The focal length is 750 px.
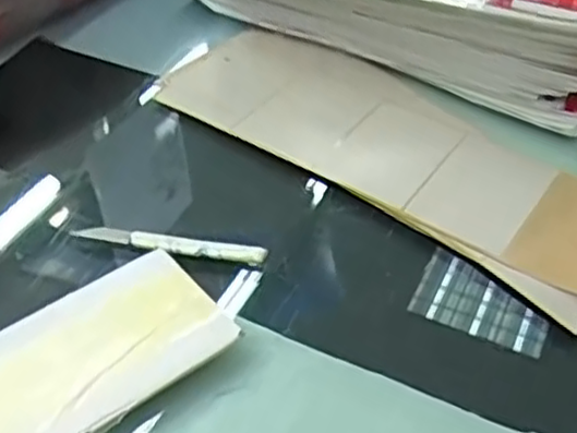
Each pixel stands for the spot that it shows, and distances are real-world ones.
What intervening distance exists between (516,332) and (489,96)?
0.190 meters

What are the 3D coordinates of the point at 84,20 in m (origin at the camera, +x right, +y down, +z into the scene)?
(-0.170, -0.166, 0.657)

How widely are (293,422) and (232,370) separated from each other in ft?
0.137

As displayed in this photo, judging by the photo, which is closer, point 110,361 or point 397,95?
point 110,361

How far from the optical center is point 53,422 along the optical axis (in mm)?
353

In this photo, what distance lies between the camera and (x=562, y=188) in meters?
0.445

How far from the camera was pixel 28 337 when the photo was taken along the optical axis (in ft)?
1.288

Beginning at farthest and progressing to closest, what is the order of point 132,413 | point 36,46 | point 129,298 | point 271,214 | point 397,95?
point 36,46 → point 397,95 → point 271,214 → point 129,298 → point 132,413

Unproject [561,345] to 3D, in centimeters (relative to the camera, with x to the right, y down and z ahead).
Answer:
(14.6, 6.9, 38.8)

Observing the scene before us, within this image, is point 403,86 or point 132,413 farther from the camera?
point 403,86

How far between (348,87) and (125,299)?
0.789 ft

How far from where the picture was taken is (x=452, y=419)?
0.363m

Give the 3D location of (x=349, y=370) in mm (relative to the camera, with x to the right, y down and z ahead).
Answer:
(32, 79, 383)

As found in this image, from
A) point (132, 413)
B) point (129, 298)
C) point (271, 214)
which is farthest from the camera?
point (271, 214)

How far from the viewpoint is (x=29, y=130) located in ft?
2.074

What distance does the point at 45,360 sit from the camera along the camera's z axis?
1.238 feet

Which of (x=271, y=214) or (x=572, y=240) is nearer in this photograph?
(x=572, y=240)

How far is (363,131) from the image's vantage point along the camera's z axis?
1.784ft

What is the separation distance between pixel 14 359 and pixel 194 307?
88mm

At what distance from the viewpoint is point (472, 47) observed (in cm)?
50.8

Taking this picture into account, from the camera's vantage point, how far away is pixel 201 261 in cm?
43.4

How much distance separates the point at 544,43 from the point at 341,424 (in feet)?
0.950

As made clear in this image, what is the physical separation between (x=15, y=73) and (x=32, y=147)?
0.194 feet
